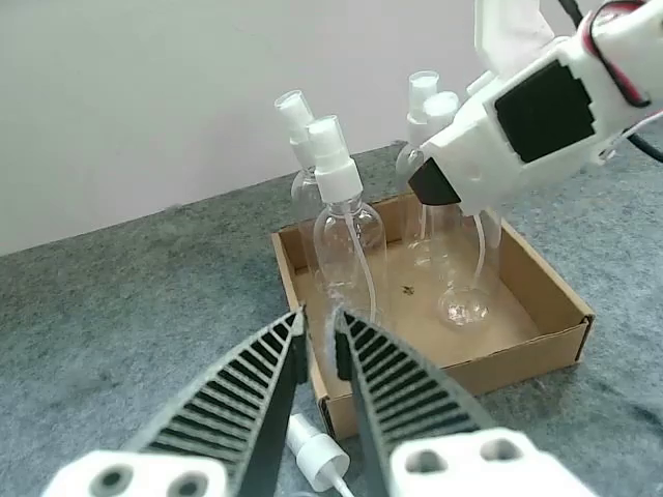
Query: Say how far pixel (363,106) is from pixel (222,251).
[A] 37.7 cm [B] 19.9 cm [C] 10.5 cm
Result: B
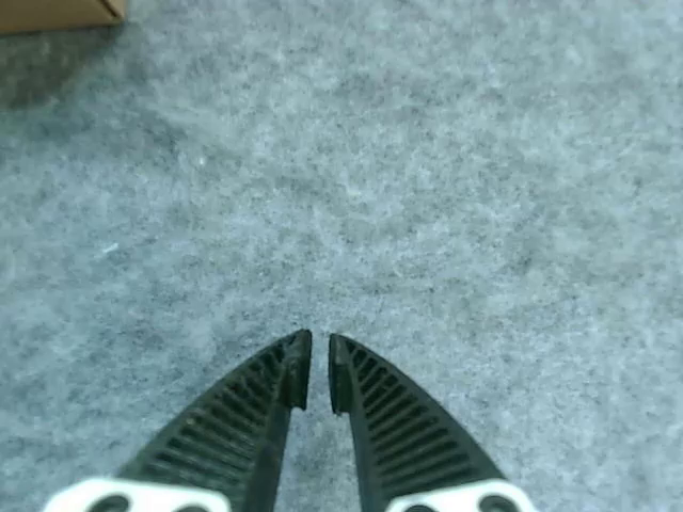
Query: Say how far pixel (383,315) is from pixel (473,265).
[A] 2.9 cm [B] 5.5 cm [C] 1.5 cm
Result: A
